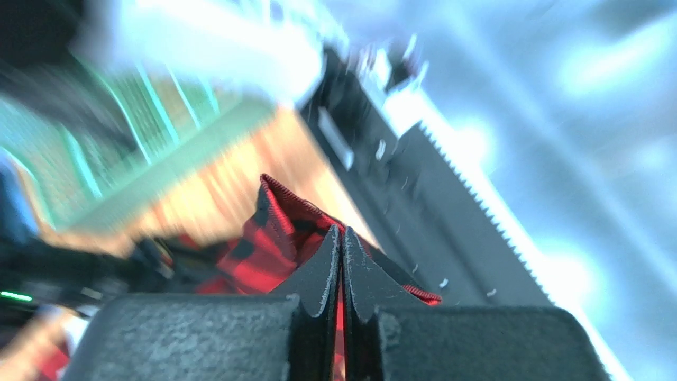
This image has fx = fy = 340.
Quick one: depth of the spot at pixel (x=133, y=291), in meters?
0.377 m
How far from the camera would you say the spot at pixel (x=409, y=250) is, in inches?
17.0 in
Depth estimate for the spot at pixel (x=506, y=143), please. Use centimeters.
42.6 cm
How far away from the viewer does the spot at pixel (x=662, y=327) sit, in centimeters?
36.1 cm
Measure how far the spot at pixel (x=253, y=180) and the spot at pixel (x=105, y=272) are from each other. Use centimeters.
20.8 cm
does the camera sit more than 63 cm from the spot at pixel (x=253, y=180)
no
